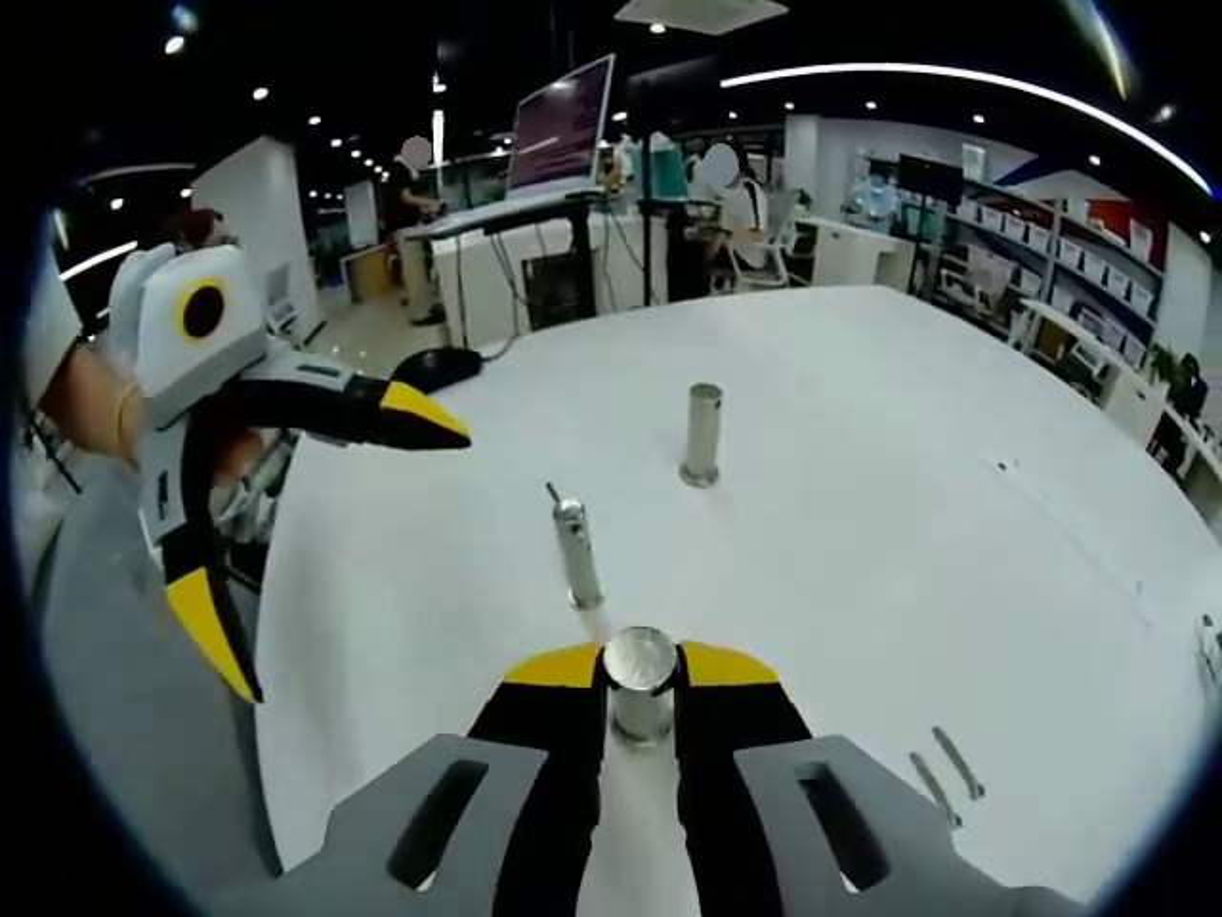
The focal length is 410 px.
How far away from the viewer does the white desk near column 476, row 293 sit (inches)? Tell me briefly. 70.0 in from the camera.
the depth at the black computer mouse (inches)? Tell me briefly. About 15.0 in.
